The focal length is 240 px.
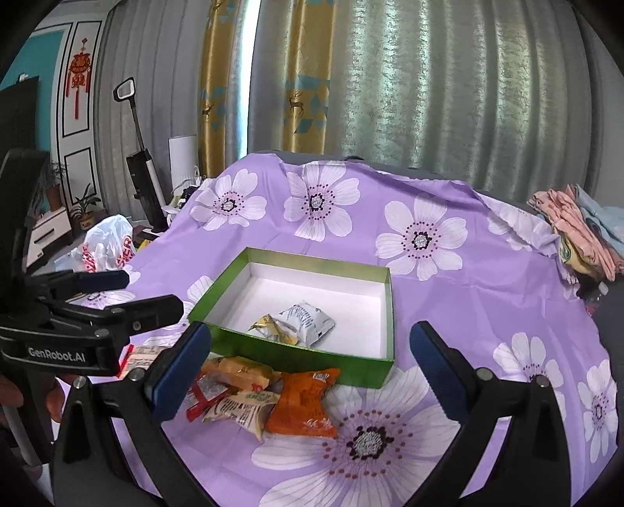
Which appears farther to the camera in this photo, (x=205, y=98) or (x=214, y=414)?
(x=205, y=98)

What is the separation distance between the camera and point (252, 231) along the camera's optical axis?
0.648 m

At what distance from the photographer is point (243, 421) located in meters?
0.197

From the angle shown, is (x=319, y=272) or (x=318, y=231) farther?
(x=318, y=231)

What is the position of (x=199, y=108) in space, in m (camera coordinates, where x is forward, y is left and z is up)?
(1.077, 0.655, 0.841)

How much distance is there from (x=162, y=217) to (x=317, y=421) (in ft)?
5.031

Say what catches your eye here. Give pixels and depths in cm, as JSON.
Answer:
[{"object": "green box", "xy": [300, 357], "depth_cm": 26.5}, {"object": "small gold packet", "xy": [269, 328], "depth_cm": 30.3}, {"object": "orange packet", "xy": [304, 405], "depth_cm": 21.3}, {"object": "silver-white packet", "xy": [306, 318], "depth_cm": 33.3}, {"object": "yellow packet", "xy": [241, 373], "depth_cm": 22.5}]

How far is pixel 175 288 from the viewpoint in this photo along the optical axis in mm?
420

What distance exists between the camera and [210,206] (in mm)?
703

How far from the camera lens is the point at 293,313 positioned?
1.128 feet

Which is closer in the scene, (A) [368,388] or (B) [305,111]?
(A) [368,388]

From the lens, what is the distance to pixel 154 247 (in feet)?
1.755

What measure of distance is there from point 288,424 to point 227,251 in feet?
1.365

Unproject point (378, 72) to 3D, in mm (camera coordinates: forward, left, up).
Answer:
(776, -276, 776)

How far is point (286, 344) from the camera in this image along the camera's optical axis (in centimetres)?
25.9

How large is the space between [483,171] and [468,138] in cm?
16.3

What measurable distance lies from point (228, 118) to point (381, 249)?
979 millimetres

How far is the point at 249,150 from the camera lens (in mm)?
1078
